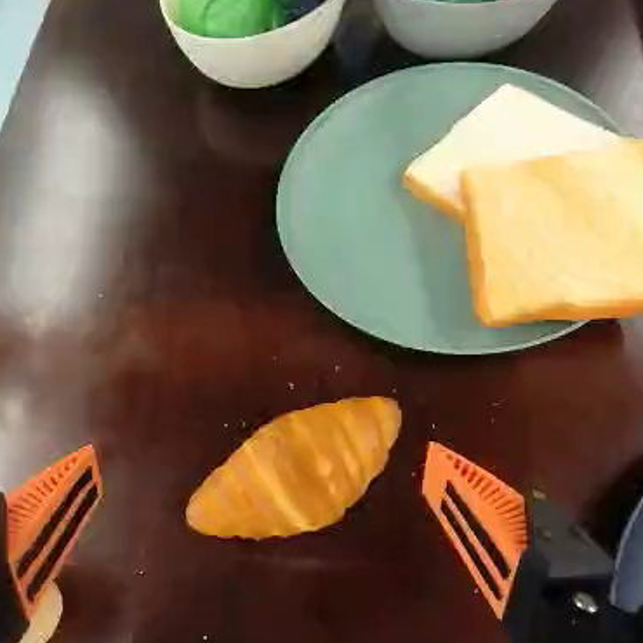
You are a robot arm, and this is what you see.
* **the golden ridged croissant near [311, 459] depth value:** 23.1 cm.
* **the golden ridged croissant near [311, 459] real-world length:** 12.1 cm.
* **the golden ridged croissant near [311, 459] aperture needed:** 6.6 cm.
